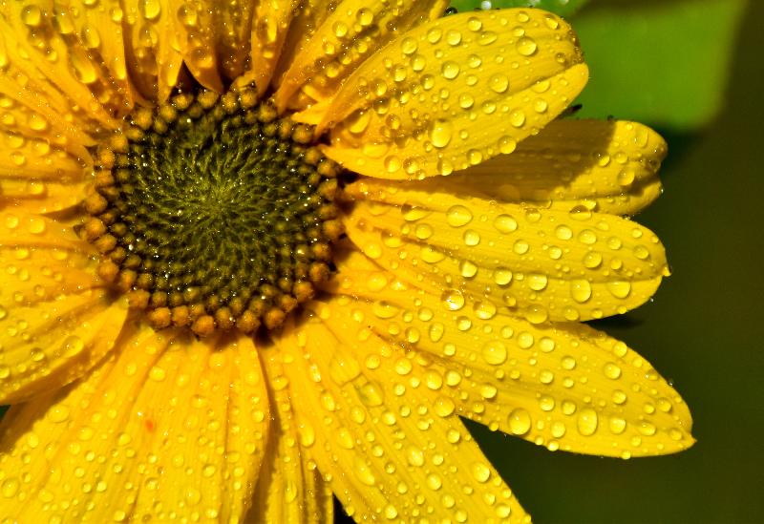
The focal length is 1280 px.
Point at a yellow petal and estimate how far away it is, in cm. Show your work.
Location: (521, 369)
Opposite edges: (338, 289), (693, 441)
Apparent span = √((693 − 338)² + (441 − 289)²) = 386 px
Real span ≈ 2.7 cm
Distance = focal length × real span ÷ apparent span = 1280 × 2.7 ÷ 386 = 9.0 cm
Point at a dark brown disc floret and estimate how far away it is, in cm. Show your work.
Location: (214, 212)
Opposite edges: (95, 183), (332, 241)
Apparent span = √((332 − 95)² + (241 − 183)²) = 244 px
Real span ≈ 1.9 cm
Distance = focal length × real span ÷ apparent span = 1280 × 1.9 ÷ 244 = 10.0 cm
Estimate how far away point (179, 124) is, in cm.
9.9
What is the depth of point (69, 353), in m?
0.092
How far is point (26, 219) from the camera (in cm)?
9.4
